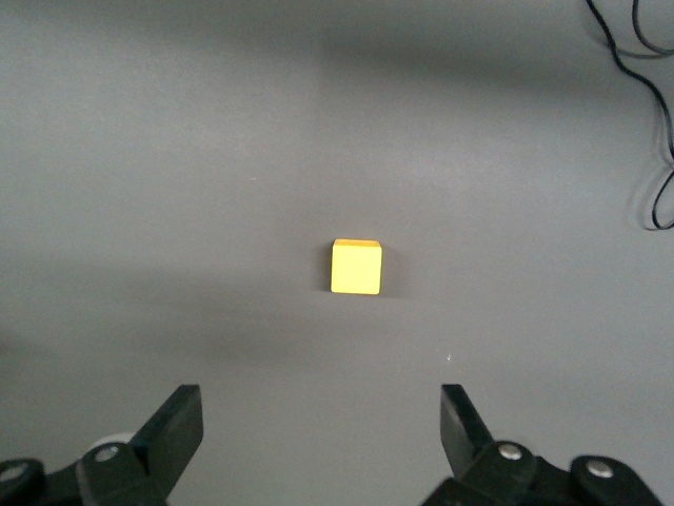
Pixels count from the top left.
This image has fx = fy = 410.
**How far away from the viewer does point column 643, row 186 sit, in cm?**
46 centimetres.

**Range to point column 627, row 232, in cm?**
46 centimetres.

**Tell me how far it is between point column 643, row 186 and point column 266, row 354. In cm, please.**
48 centimetres.

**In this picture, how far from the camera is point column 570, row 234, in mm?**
464 millimetres.

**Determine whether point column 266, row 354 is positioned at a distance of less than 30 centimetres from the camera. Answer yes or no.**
No.

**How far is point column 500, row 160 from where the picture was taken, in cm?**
45 centimetres.

